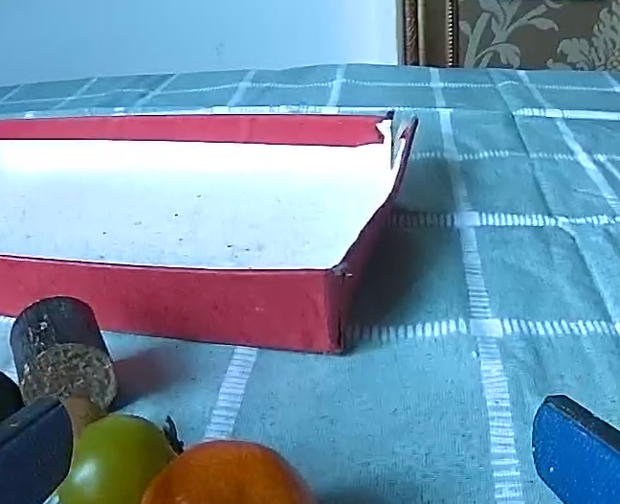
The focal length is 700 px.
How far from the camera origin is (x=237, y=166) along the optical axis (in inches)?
17.15

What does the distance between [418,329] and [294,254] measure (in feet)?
0.28

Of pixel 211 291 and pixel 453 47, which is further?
pixel 453 47

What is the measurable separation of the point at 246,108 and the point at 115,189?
19.4 centimetres

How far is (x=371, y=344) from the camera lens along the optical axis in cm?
27.2

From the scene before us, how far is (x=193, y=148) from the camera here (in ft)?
1.44

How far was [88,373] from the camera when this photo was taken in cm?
23.0

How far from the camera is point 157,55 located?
37.07 inches

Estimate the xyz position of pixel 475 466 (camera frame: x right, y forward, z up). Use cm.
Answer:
(5.0, 20.7, -6.5)

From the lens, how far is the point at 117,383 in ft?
0.84

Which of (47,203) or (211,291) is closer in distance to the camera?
(211,291)

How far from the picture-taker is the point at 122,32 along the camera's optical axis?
92.2cm

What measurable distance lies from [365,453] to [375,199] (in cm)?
19.6

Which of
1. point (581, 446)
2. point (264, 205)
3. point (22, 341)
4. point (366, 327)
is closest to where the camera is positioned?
point (581, 446)

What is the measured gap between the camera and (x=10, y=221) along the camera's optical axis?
389 millimetres

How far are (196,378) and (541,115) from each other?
0.40 m

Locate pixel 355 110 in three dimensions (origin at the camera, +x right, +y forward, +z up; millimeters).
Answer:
(36, 561, 112)

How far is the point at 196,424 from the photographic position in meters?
0.23

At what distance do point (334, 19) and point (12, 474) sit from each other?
0.93m

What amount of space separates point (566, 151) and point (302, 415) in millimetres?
316

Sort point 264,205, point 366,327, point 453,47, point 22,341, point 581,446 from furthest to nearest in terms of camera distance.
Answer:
point 453,47, point 264,205, point 366,327, point 22,341, point 581,446

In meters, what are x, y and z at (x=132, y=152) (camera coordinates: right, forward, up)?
(-0.113, 0.445, 0.063)

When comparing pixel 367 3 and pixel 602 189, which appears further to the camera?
pixel 367 3
